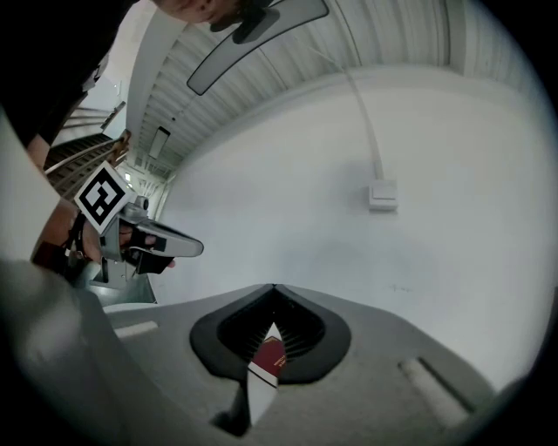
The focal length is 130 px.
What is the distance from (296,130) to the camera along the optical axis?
2.193 feet

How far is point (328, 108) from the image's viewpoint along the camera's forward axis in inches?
23.55

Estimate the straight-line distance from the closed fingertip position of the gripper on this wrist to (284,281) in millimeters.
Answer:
379

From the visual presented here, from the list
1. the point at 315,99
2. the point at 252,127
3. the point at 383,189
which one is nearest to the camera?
the point at 383,189

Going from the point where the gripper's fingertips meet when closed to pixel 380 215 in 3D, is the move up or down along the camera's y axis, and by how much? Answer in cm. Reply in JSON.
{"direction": "up", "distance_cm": 6.2}

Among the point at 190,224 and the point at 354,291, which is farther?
the point at 190,224

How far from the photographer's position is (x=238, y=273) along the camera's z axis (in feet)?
1.868

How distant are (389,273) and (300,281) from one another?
10.74 inches

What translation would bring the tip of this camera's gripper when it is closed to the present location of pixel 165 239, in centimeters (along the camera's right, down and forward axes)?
(-13.8, -2.6, 3.3)

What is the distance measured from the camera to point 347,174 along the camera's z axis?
1.437 feet

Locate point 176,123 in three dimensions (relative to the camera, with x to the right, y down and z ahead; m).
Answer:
(-1.580, -1.504, 1.491)

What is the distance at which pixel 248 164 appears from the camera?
803mm

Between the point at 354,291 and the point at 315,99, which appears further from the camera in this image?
the point at 315,99

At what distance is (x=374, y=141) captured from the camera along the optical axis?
0.408m

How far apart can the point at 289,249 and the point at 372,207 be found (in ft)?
1.015

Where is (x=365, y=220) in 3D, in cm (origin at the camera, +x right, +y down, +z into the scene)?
(27.4, 0.7, 36.2)

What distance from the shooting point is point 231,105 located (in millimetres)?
1243

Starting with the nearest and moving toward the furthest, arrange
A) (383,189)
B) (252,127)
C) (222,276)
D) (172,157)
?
(383,189)
(222,276)
(252,127)
(172,157)

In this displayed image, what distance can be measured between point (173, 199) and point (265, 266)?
6.605 ft

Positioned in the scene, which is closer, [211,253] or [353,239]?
[353,239]

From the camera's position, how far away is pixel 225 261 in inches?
25.16

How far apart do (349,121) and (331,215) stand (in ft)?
1.595

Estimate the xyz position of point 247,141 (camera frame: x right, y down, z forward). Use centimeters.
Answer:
(-23.5, -60.7, 93.6)

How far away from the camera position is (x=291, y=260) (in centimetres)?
45.5

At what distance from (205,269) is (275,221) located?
0.554m

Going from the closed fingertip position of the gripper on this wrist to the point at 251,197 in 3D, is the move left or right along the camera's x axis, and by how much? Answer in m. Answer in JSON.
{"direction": "left", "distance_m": 0.127}

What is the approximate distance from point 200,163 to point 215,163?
53.4 cm
